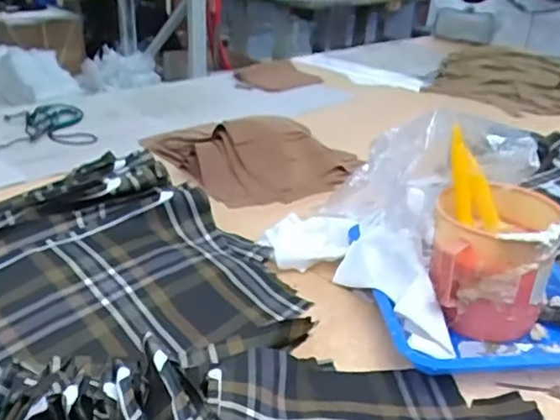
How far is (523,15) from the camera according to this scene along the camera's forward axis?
5.235 ft

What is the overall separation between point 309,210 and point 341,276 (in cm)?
14.9

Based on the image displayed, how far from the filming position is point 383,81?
5.028 feet

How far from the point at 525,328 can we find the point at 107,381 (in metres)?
0.402

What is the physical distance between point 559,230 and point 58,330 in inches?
17.93

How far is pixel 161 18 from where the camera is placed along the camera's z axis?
9.134ft

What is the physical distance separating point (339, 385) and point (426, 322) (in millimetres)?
110

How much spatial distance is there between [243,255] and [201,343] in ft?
0.518

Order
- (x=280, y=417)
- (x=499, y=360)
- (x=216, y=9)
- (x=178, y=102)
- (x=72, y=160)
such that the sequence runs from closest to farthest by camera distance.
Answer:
(x=280, y=417) → (x=499, y=360) → (x=72, y=160) → (x=178, y=102) → (x=216, y=9)

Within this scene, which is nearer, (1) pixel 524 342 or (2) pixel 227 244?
(1) pixel 524 342

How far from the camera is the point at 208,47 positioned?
2415mm

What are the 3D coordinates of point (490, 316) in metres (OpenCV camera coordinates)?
(0.206, 0.104, 0.577)

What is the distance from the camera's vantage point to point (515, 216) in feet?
2.039

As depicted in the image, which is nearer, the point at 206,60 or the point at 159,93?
the point at 159,93

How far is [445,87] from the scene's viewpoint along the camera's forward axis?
138.6cm

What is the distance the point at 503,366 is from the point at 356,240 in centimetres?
22.7

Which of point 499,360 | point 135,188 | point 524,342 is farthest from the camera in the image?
point 135,188

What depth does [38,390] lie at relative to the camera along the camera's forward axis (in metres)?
0.411

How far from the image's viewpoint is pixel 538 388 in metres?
0.522

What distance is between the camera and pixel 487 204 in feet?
2.011

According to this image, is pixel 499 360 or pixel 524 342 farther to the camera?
pixel 524 342

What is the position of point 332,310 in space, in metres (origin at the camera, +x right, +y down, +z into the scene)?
(0.056, 0.107, 0.631)

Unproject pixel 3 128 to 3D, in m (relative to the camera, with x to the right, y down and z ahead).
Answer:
(-0.494, -0.145, 1.048)
